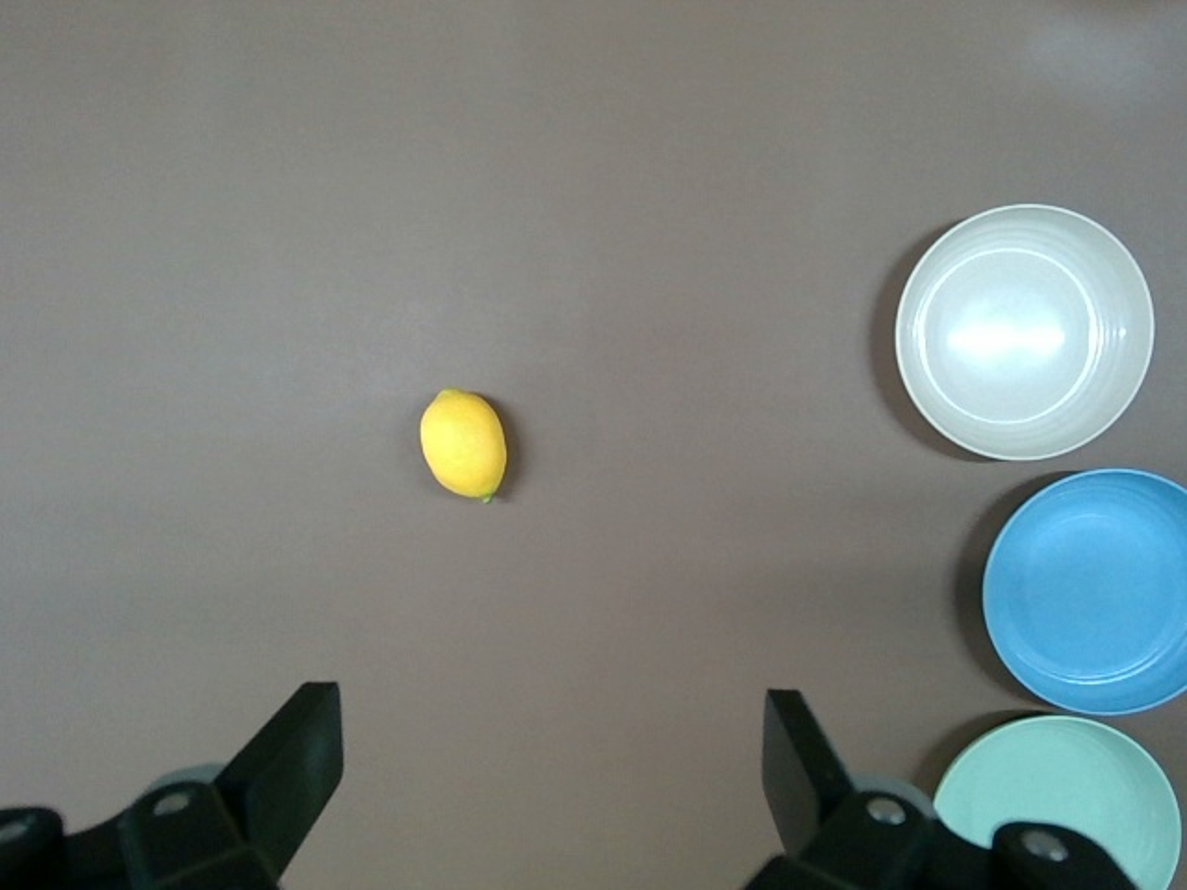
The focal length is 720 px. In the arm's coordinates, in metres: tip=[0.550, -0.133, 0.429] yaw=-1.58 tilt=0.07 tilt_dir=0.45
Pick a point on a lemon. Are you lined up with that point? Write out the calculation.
Lemon: pixel (464, 444)
Spot straight below the gripper: (604, 514)
Offset right in the image ≈ -0.104 m
Offset up in the image ≈ 0.061 m
Image right, in the arm's axes = (cos(yaw), sin(yaw)) = (cos(-1.58), sin(-1.58)) = (-0.009, -1.000)
Image up, in the arm's axes = (-sin(yaw), cos(yaw)) = (1.000, -0.009)
Move = offset right × image right + offset up × image up = -0.104 × (-0.009, -1.000) + 0.061 × (1.000, -0.009) = (0.062, 0.103) m
Target = tip + move = (0.550, -0.133) + (0.062, 0.103) = (0.612, -0.030) m
Length of the move = √(0.062² + 0.103²) = 0.120 m
Lined up (within 0.02 m)? 0.120 ≥ 0.02, so no
